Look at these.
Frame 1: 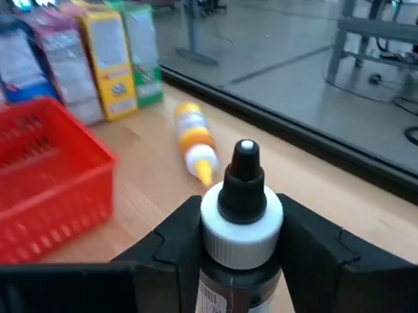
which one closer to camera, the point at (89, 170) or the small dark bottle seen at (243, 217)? The small dark bottle seen at (243, 217).
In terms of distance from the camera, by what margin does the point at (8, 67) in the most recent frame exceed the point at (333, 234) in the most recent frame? ~0.19 m.
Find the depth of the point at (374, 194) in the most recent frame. ~0.24 m.
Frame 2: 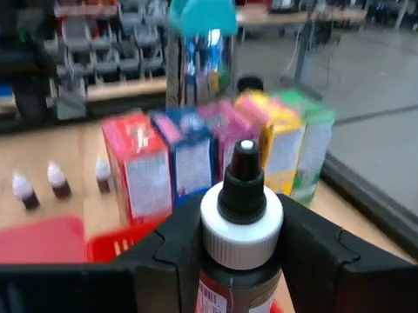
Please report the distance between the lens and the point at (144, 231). ~0.24 m.
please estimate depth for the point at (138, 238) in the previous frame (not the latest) ~0.21 m.
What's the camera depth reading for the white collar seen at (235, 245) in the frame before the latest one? ~0.08 m.
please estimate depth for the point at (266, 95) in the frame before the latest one ~2.36 m.
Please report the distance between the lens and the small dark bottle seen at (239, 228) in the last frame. ~0.08 m.
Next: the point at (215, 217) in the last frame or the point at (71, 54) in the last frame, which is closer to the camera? The point at (215, 217) in the last frame.
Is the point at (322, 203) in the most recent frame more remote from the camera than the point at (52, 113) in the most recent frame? Nope.
